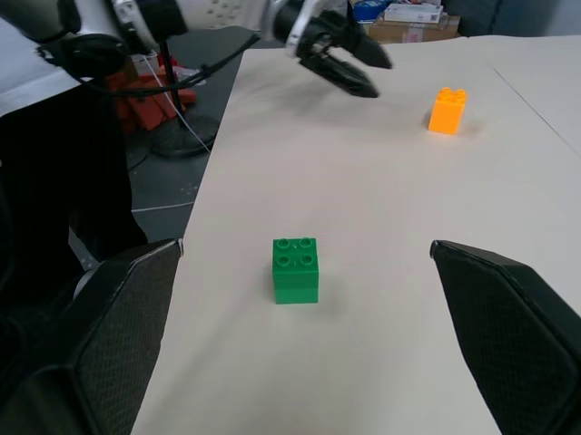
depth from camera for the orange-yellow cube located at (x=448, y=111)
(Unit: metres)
0.393
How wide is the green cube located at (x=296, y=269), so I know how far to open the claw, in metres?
0.029
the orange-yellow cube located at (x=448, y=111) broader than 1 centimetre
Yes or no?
Yes.
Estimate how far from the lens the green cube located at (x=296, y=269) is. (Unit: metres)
0.230
